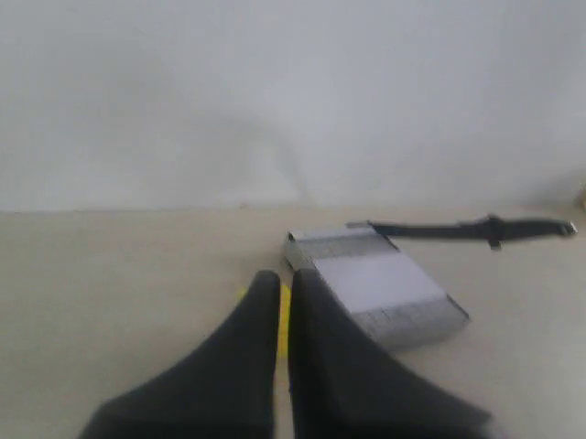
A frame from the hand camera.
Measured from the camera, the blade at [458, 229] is 25.1 inches away.
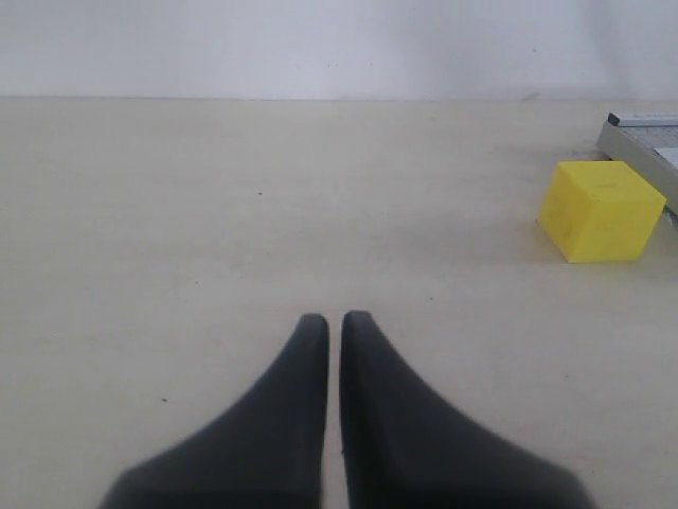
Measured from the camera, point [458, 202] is 19.2 inches away.
